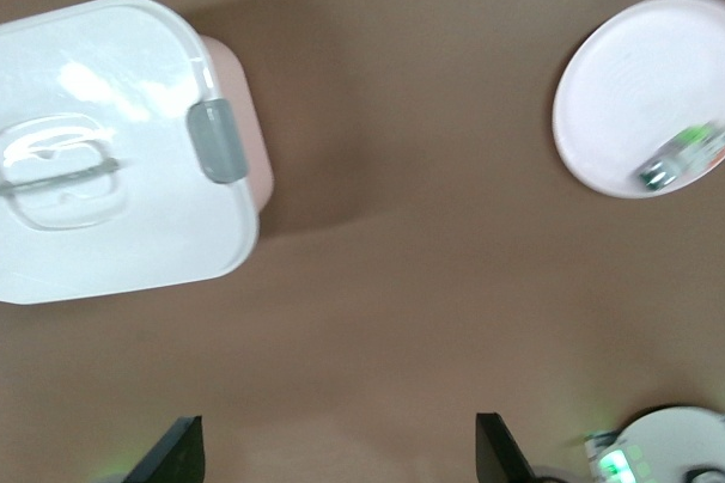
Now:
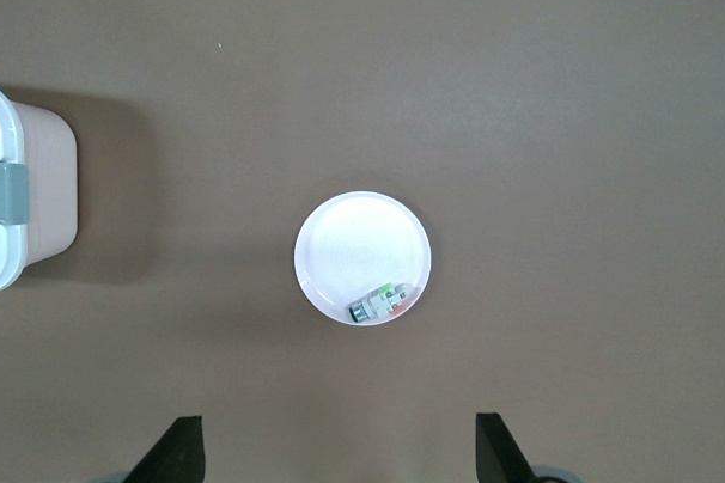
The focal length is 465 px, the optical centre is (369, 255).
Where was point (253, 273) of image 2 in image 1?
[495, 166]
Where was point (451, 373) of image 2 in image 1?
out of view
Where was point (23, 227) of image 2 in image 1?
[246, 180]
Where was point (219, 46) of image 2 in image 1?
out of view
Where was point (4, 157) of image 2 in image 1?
[201, 96]
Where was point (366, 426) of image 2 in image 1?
[670, 316]
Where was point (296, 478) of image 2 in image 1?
[585, 391]
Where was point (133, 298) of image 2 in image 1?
[354, 236]
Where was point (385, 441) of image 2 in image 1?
[698, 329]
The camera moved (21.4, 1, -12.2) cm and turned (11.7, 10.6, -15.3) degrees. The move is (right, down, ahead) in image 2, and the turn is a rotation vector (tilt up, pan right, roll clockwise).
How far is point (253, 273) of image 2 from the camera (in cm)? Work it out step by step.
Match in image 1: (495, 166)
Lens distortion: small
Without the rotation = (495, 166) rotated by (-11.7, -10.6, 15.3) degrees = (412, 286)
Shift in x = 412 - 253 = 159 px
Pixels from centre = 412 - 369 = 43 px
Depth = (focal length * move right - pixels from centre * move ahead) / shift = (465 * 21.4 - 43 * (-12.2)) / 159 = (9951 - (-524.6)) / 159 = 10475.6 / 159 = 65.9 cm
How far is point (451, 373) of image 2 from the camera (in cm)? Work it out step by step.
Match in image 1: out of view, so can't triangulate
Estimated depth ~ 66.6 cm
